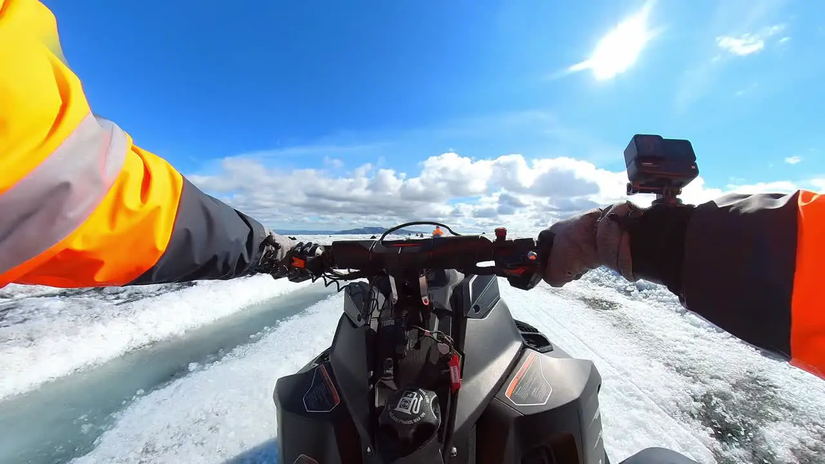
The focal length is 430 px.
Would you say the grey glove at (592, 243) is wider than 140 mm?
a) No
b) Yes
a

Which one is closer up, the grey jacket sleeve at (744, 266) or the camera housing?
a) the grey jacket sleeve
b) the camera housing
a

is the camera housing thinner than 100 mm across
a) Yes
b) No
a

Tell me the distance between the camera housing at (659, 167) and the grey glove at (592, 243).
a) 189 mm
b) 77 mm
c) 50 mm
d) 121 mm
d

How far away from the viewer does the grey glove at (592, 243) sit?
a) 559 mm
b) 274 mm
a

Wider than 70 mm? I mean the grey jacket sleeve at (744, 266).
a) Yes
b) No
a

